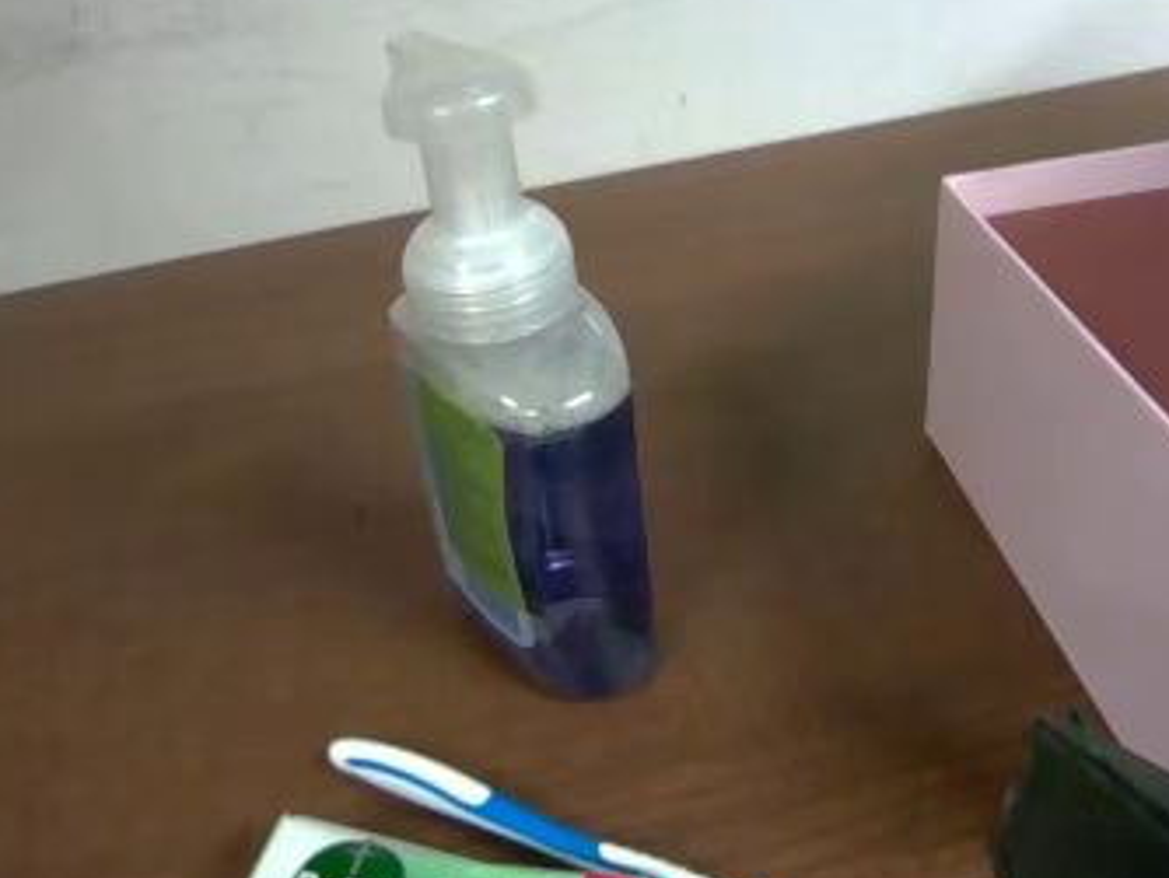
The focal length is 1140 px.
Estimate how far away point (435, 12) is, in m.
0.574
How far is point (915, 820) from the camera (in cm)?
26.9
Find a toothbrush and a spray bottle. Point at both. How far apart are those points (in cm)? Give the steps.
Toothbrush: pixel (386, 767), depth ≈ 29.6 cm
Spray bottle: pixel (512, 351), depth ≈ 26.0 cm
Gap in the image plane ≈ 11.2 cm
Depth gap = 29.6 - 26.0 = 3.6 cm
Straight-line distance = √(gap in the image plane² + depth gap²) = √(11.2² + 3.6²) = 11.8 cm
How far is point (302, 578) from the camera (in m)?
0.385
